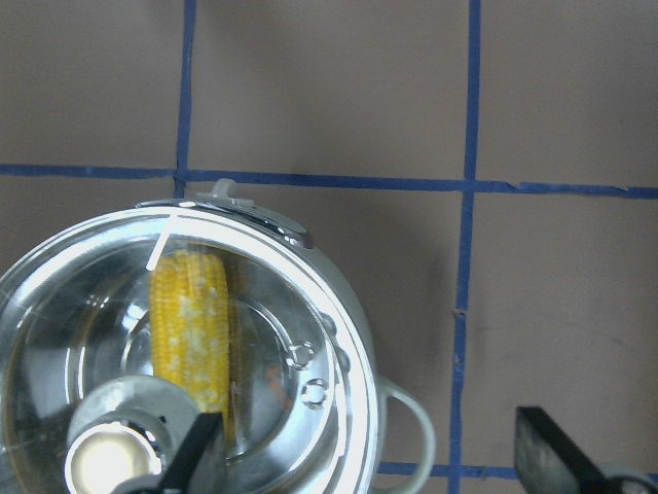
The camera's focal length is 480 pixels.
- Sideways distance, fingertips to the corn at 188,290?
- left: 4.1 inches
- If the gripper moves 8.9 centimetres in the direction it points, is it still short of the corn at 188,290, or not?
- yes
